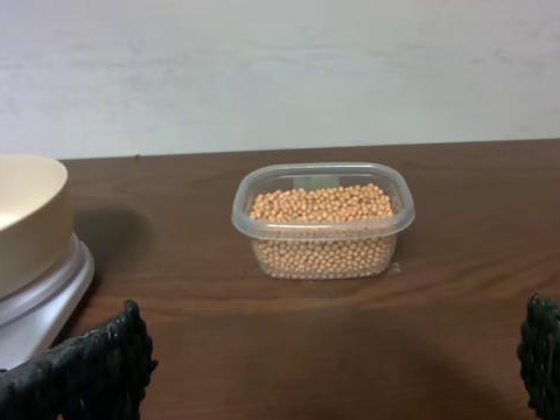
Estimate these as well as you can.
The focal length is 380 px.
Q1. If the camera wanted to lean toward the bowl located at <14, 205>, which way would it lean, left or right?
A1. left

Q2. If a marble started at the scale located at <9, 330> and rolled straight toward the left edge of the photo, would it cross the photo's centre line?
A2. no

